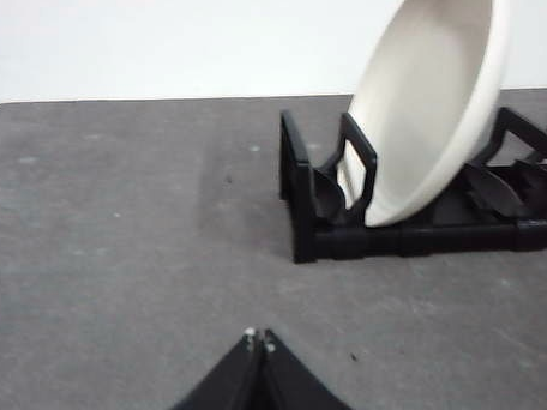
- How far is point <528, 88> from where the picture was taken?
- 0.807 m.
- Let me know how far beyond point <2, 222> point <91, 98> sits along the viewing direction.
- 0.316 m.
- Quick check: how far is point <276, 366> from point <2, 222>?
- 0.402 m.
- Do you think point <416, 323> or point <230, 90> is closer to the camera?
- Point <416, 323>.
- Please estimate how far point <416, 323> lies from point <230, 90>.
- 0.514 m.
